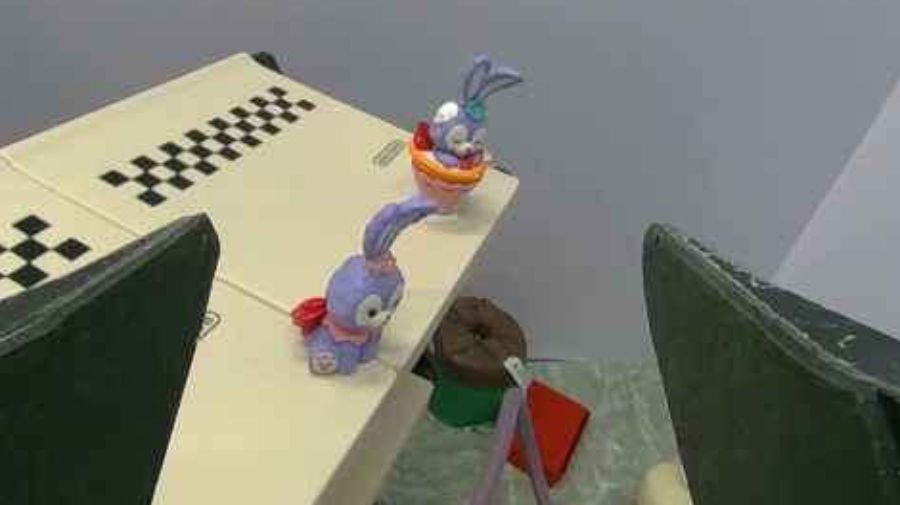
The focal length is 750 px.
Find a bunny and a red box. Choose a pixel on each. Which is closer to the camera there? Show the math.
Bunny: at (460, 123), depth ≈ 43.3 cm
Red box: at (558, 419), depth ≈ 93.1 cm
Depths: 43.3 < 93.1
Answer: bunny
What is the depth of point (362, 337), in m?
0.33
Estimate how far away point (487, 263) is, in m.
0.96
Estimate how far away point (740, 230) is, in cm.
102.3
